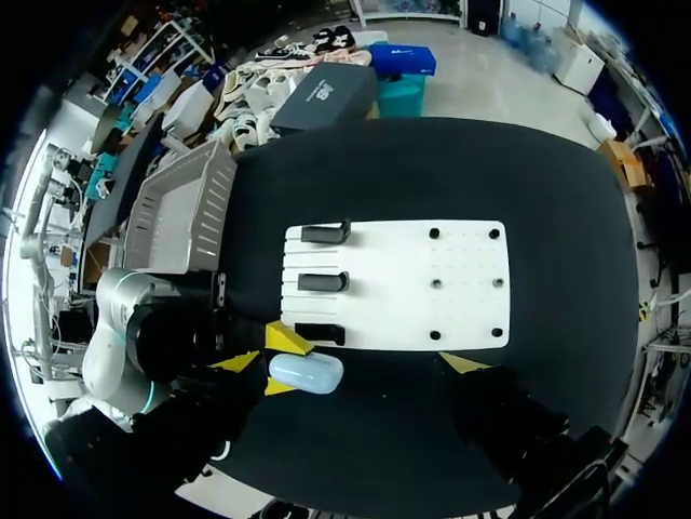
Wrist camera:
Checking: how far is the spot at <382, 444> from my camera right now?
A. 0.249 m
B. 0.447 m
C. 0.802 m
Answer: A
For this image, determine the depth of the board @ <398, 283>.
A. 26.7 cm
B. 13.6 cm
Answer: A
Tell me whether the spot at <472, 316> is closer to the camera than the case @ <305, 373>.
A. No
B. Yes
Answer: A
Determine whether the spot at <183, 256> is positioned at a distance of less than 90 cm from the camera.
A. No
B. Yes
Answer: B
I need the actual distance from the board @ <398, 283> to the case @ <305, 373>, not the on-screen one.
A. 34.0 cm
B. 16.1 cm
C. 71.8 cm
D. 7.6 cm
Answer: B
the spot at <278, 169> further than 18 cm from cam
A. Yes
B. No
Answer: A
